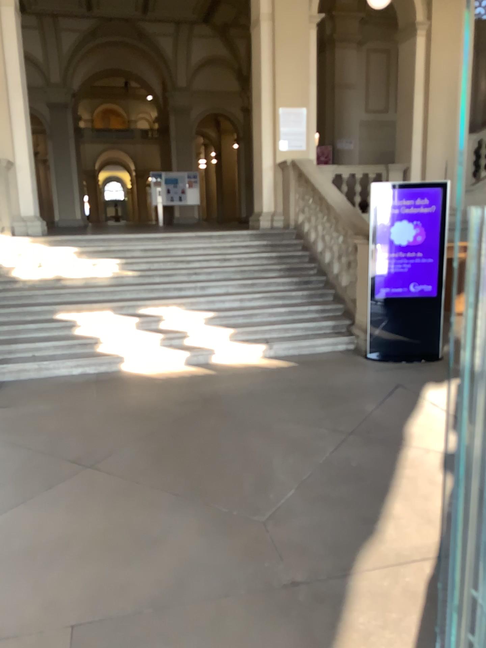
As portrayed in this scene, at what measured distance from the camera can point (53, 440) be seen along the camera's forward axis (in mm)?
3697

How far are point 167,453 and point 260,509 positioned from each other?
0.91 metres

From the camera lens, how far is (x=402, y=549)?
2.44m

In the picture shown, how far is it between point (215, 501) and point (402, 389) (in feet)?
7.55

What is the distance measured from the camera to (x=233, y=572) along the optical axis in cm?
230

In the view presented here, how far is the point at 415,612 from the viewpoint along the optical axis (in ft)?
6.74

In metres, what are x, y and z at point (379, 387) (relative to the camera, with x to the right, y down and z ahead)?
(1.20, 0.62, 4.63)

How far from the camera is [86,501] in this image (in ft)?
9.50

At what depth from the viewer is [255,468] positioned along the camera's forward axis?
10.6ft

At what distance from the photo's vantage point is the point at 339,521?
105 inches

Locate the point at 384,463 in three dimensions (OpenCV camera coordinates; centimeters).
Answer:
(88, 90, 327)

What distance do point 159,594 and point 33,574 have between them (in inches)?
23.1

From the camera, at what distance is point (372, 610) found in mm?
2062

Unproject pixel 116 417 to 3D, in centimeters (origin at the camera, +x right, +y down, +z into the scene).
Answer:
(-97, 78, 409)

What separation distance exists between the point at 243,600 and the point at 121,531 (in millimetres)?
776

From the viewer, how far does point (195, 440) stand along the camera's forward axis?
12.0 feet
